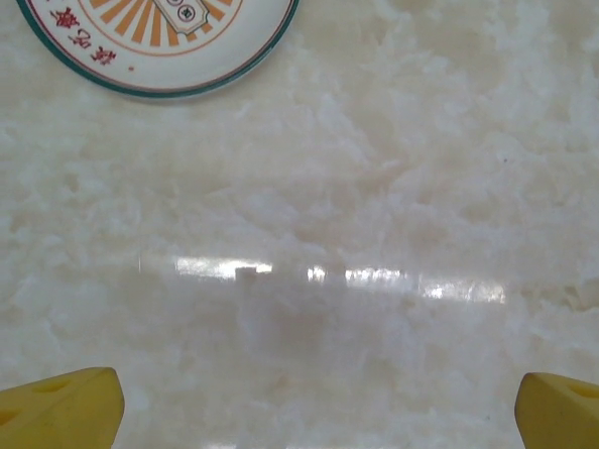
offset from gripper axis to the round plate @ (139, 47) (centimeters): left by 13.3 / up by 7.6
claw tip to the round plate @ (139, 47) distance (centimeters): 29.8
